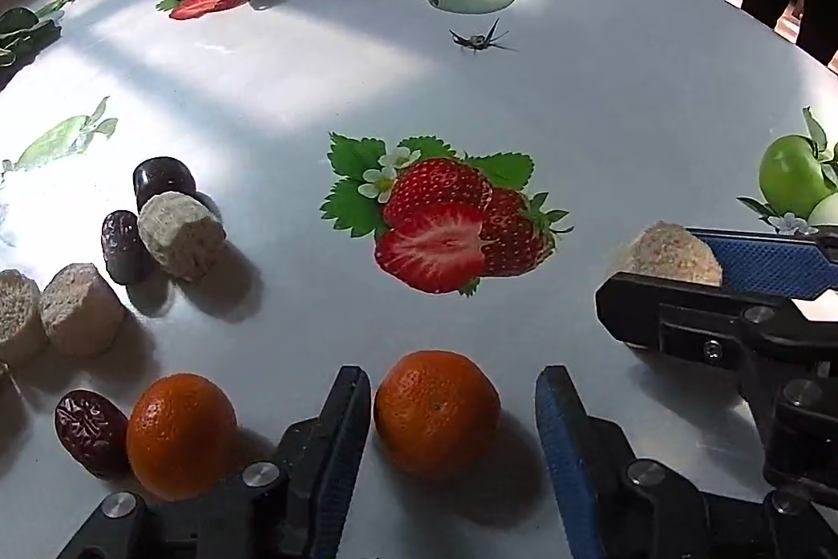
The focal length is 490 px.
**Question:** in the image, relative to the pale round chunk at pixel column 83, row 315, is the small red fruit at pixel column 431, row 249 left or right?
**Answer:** Right.

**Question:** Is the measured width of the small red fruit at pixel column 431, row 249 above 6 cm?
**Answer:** No.

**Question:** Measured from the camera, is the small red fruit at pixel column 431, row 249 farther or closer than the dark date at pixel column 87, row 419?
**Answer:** Farther.

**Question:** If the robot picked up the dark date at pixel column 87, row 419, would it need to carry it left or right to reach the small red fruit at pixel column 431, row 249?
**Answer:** Right.

